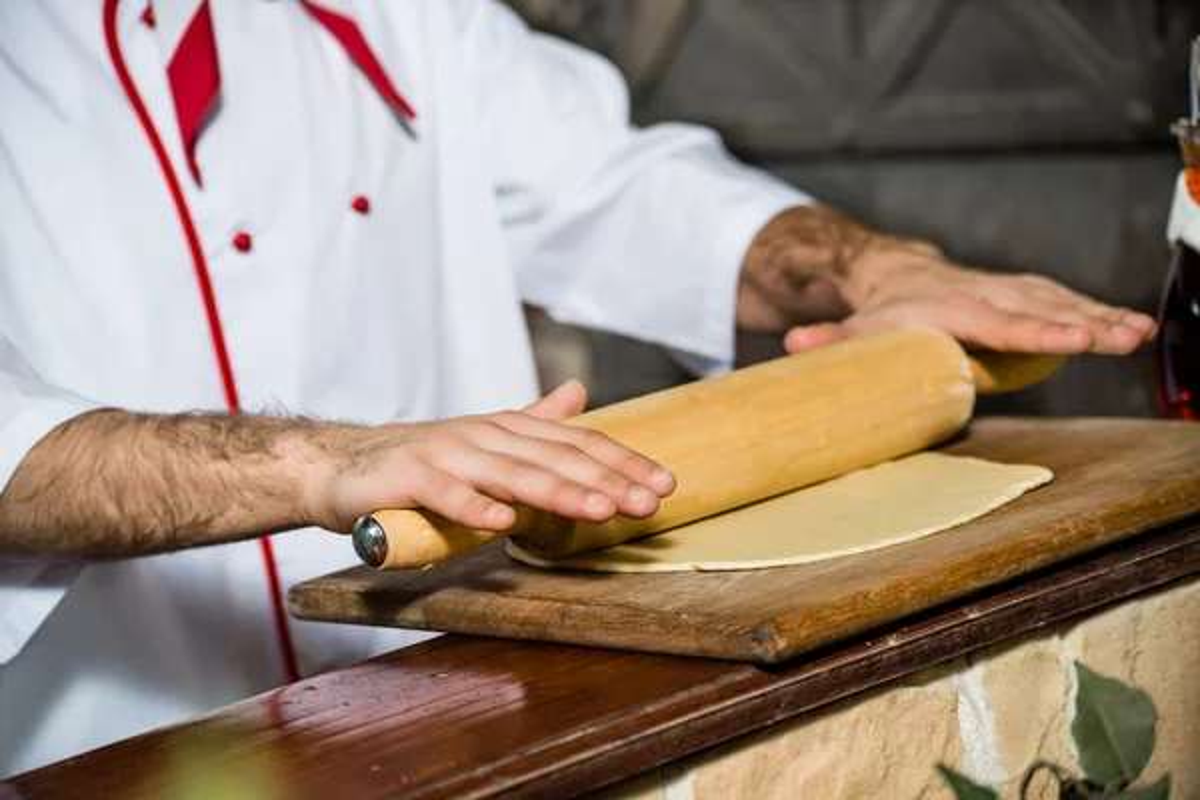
Q: Need the closer of the spot at pixel (657, 145) and the spot at pixel (19, 471) to the camera. Use a full sentence.
A: Of the spot at pixel (657, 145) and the spot at pixel (19, 471), nearest the camera position is the spot at pixel (19, 471).
Q: please estimate depth for the wooden rolling pin near (745, 437)
(Unit: feet) Use a full sentence.
A: The wooden rolling pin near (745, 437) sits 4.5 feet from the camera.
Q: Find the distance between the rolled dough near (825, 517) and the camera. (Unit: feet) Use a full sentence.
A: From where the picture was taken, the rolled dough near (825, 517) is about 4.5 feet away.
Q: which one closer to camera, the spot at pixel (1073, 313) or the spot at pixel (373, 467)? Use a full sentence.
A: Between the spot at pixel (1073, 313) and the spot at pixel (373, 467), the one closer to the camera is the spot at pixel (373, 467).
Q: The spot at pixel (657, 145) to the spot at pixel (19, 471), how far in feet? Use a full sentence.
A: The estimated distance from the spot at pixel (19, 471) to the spot at pixel (657, 145) is 2.1 feet.
